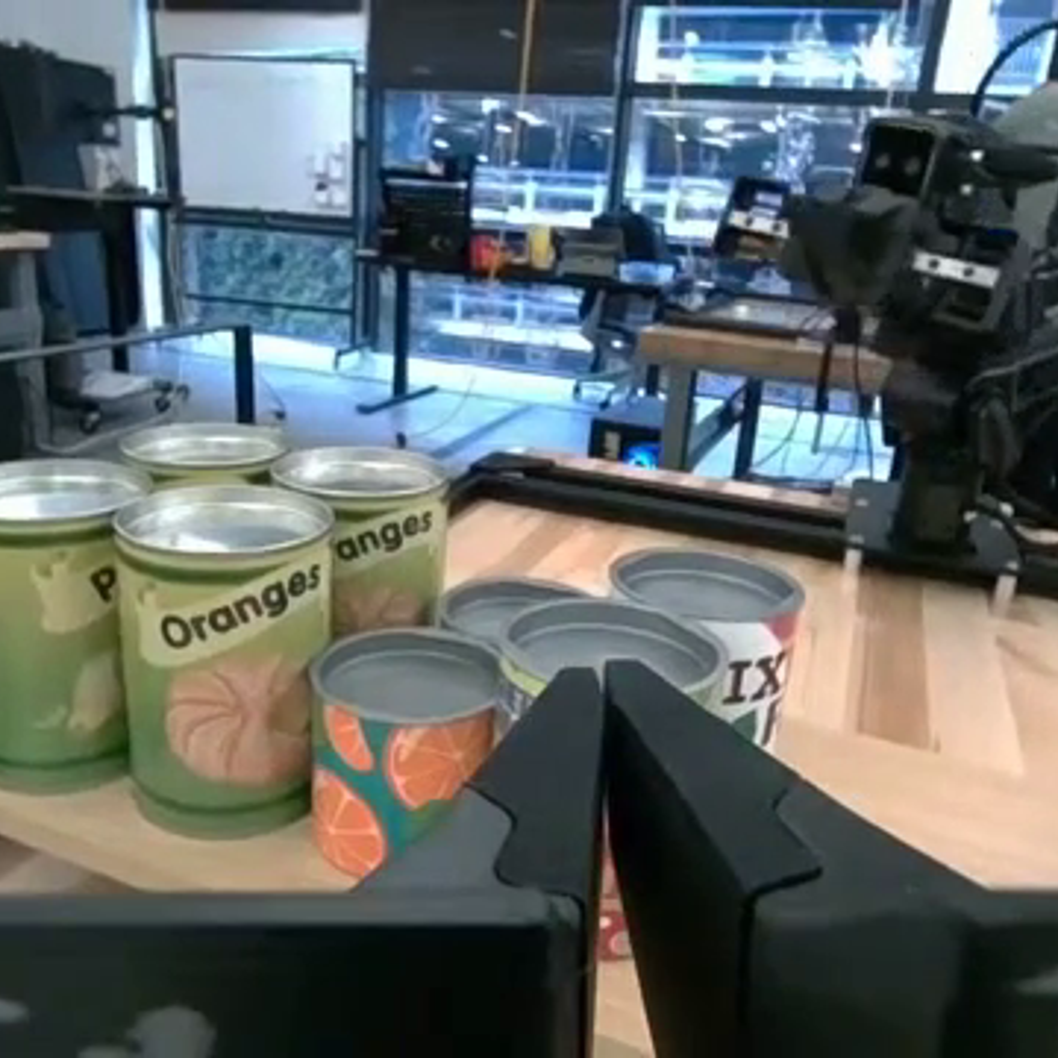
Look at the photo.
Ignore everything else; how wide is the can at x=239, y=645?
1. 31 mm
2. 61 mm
2. 61 mm
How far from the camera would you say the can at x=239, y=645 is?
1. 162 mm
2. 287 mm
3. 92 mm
2. 287 mm
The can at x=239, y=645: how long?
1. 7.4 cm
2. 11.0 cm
2. 11.0 cm
